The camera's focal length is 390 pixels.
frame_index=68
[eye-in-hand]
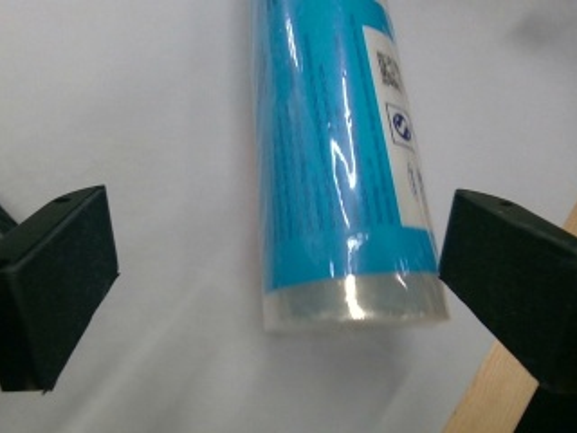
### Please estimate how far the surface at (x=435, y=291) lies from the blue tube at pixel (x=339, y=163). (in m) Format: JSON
{"estimate_m": 0.05}

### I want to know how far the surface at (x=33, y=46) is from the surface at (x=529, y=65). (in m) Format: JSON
{"estimate_m": 0.26}

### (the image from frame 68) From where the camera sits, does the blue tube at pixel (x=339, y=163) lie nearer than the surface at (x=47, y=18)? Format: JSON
{"estimate": true}

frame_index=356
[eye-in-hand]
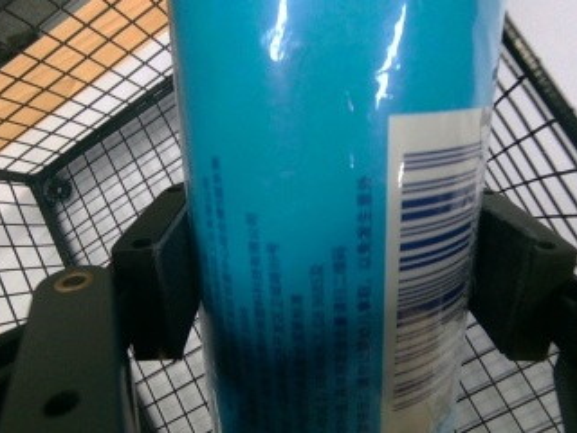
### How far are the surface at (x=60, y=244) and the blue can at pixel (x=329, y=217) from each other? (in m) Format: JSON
{"estimate_m": 0.22}

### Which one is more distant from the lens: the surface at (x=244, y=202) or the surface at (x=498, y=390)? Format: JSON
{"estimate": "surface at (x=498, y=390)"}

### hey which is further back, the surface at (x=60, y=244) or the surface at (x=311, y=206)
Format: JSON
{"estimate": "surface at (x=60, y=244)"}

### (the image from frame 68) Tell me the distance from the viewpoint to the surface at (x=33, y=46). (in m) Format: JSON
{"estimate_m": 0.19}

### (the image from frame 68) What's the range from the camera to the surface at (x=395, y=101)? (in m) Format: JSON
{"estimate_m": 0.14}

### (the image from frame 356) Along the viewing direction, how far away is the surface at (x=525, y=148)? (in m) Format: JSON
{"estimate_m": 0.17}

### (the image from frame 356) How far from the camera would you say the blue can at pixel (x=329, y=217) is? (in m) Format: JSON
{"estimate_m": 0.06}

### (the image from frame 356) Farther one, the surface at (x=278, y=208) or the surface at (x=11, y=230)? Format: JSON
{"estimate": "surface at (x=11, y=230)"}

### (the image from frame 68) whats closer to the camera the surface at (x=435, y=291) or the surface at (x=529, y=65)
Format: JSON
{"estimate": "surface at (x=435, y=291)"}

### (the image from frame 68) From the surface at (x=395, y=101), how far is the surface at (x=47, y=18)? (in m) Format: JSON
{"estimate_m": 0.18}

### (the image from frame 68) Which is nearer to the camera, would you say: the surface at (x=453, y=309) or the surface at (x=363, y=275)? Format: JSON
{"estimate": "surface at (x=363, y=275)"}

